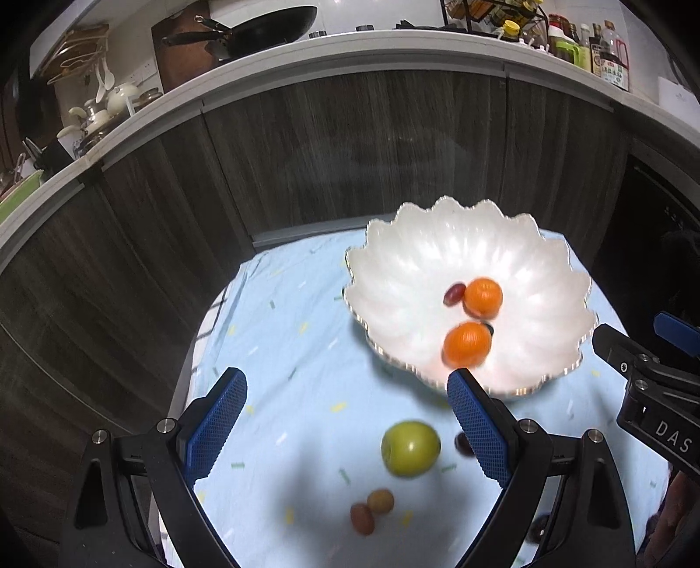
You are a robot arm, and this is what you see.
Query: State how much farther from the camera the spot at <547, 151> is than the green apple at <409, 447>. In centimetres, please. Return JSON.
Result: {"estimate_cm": 23.9}
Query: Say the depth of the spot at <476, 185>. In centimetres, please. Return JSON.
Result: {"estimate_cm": 50.1}
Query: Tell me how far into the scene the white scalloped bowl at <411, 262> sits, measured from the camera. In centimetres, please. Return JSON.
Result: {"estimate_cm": 34.9}
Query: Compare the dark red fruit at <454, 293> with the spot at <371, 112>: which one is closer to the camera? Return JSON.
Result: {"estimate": "dark red fruit at <454, 293>"}
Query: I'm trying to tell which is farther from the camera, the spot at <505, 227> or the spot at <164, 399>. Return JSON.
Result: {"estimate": "spot at <164, 399>"}
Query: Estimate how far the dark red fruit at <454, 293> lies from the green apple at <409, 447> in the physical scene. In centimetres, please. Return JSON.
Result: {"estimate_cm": 18.4}
